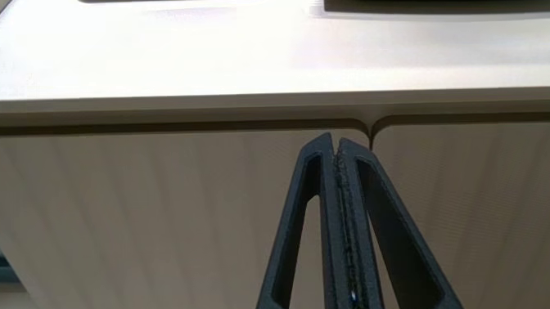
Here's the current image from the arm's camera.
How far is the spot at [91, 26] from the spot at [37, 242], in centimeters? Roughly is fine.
24 cm
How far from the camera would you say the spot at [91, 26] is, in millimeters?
560 mm
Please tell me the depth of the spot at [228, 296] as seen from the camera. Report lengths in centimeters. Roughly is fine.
65 cm
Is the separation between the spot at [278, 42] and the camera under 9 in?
no
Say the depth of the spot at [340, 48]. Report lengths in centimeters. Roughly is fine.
51 cm
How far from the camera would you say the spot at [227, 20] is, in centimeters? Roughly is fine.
56 cm
